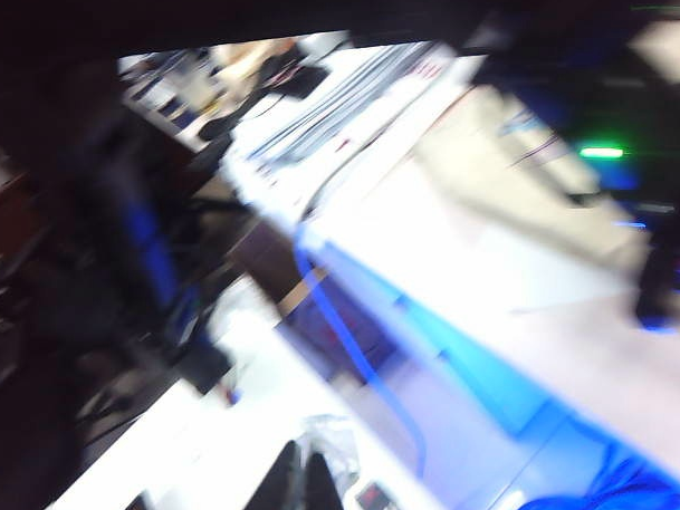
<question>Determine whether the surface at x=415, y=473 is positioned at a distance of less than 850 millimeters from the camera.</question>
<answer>no</answer>
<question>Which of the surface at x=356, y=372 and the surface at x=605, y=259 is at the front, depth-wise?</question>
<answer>the surface at x=605, y=259</answer>
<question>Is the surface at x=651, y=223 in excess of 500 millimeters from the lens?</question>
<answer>no</answer>
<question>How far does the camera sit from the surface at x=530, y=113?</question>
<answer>234 millimeters</answer>
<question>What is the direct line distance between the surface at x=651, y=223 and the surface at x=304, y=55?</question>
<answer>784 millimeters</answer>
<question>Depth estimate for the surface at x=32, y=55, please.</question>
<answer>274 millimeters</answer>
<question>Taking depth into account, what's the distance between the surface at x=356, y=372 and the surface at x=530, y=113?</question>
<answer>1305 millimeters</answer>
